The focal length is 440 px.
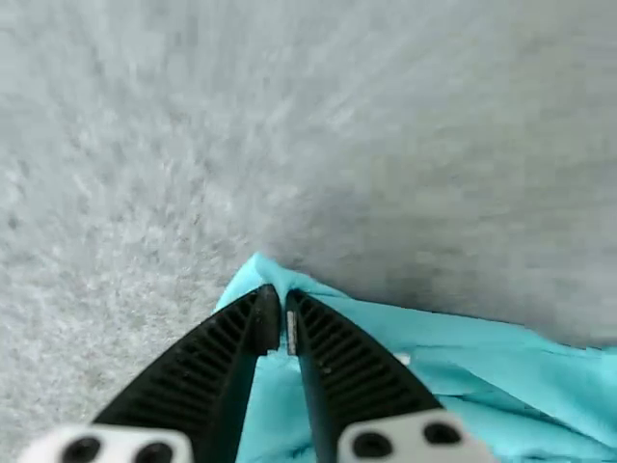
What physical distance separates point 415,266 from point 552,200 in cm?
5.7

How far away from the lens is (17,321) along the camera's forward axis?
0.174m

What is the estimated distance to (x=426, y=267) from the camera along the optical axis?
17.7cm

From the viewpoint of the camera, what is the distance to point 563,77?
0.496ft

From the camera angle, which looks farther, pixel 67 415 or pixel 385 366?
pixel 67 415

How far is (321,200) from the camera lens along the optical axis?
163 millimetres

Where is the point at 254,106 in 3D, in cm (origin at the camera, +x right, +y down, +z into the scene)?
(-1.4, -4.0, 14.9)

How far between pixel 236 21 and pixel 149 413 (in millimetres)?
114

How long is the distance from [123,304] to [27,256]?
0.039 meters

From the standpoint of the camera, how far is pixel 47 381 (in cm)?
18.4

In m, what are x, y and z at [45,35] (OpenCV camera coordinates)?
(-0.078, -0.060, 0.138)

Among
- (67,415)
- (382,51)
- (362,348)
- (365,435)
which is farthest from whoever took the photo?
(67,415)

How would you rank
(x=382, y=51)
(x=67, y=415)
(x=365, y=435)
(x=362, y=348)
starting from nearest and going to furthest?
(x=365, y=435) < (x=362, y=348) < (x=382, y=51) < (x=67, y=415)

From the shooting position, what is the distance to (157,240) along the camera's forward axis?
0.165 meters

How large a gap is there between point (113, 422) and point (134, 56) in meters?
0.111

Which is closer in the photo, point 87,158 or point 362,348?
point 362,348

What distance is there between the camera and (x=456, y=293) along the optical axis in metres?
0.182

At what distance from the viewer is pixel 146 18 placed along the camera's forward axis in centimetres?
13.7

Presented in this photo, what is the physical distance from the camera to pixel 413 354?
0.556 feet

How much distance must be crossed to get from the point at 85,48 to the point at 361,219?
110 mm

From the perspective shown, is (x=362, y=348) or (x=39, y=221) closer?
(x=362, y=348)

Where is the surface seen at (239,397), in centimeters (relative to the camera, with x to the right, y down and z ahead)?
(-1.3, 4.0, 10.4)

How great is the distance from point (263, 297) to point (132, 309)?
7.4 cm
